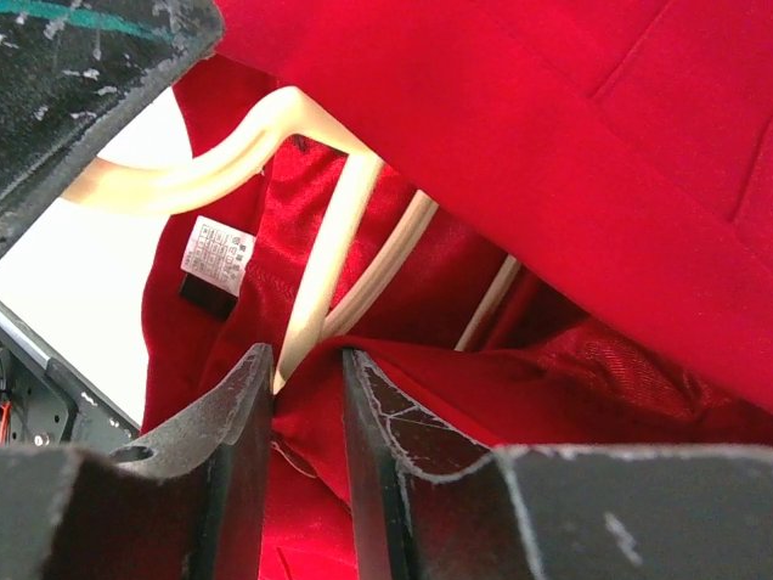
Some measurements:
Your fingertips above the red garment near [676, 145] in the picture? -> No.
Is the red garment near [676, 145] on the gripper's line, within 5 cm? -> No.
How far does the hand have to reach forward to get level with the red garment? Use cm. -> 2.4 cm from the fingertips.
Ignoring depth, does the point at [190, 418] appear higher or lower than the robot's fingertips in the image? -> In the image, the point at [190, 418] appears lower than the robot's fingertips.
